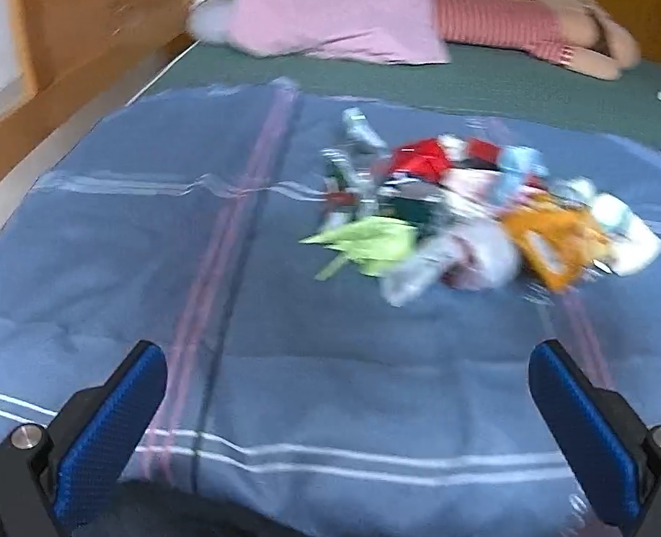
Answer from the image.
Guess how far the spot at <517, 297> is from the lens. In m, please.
0.388 m

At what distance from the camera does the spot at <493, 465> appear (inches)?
10.8 in

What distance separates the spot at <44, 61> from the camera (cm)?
48.8 cm

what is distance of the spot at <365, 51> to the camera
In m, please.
0.847 m

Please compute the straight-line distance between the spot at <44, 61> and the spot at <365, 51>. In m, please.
0.629 m

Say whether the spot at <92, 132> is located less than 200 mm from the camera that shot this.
No

